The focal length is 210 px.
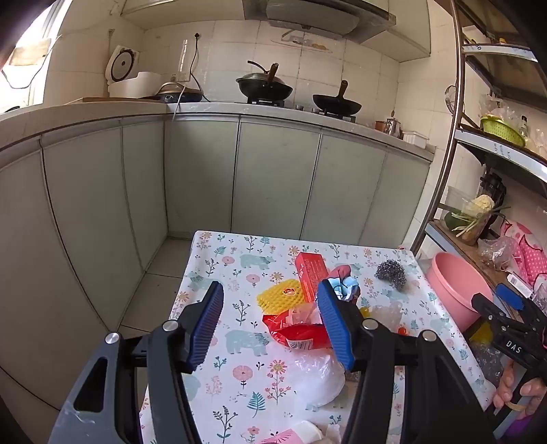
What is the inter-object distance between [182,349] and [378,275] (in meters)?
0.397

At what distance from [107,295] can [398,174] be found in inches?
59.50

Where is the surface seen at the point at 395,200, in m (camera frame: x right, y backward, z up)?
(0.764, -1.139, 0.196)

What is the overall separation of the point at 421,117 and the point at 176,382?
1.689 metres

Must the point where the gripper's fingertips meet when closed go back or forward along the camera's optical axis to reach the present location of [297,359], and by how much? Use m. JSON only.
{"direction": "forward", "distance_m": 0.055}

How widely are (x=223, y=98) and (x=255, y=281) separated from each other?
142.5 cm

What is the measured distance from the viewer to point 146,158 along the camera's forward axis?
29.47 inches

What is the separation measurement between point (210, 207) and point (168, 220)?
27.4 cm

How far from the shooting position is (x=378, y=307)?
24.2cm

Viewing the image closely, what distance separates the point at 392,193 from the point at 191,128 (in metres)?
1.164

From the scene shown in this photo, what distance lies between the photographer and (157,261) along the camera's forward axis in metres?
0.986

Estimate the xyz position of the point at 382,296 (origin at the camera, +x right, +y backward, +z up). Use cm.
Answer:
(20.8, -34.7, -12.0)

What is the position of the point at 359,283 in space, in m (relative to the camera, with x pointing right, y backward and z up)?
(0.167, -0.372, -0.098)

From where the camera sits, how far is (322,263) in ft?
1.128

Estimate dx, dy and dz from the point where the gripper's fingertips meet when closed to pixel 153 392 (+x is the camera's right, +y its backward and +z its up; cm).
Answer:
(-3.4, 9.0, -1.1)

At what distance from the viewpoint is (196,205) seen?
1.074m

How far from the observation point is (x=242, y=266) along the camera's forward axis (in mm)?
373

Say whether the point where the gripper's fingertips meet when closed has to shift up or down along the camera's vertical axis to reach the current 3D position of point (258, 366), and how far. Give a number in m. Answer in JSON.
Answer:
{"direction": "down", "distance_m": 0.125}

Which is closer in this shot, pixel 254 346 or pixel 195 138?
pixel 254 346

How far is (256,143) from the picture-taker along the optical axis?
941 millimetres

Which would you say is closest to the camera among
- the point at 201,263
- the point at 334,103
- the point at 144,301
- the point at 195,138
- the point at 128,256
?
the point at 201,263

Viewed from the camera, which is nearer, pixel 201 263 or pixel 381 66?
pixel 201 263

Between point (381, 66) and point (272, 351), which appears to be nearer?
point (272, 351)

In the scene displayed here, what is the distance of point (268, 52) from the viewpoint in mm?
1097

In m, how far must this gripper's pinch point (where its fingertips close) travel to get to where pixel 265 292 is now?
0.184

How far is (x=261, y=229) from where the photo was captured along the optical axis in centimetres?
118.5

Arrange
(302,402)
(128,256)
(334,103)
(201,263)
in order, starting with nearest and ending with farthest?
1. (302,402)
2. (201,263)
3. (128,256)
4. (334,103)
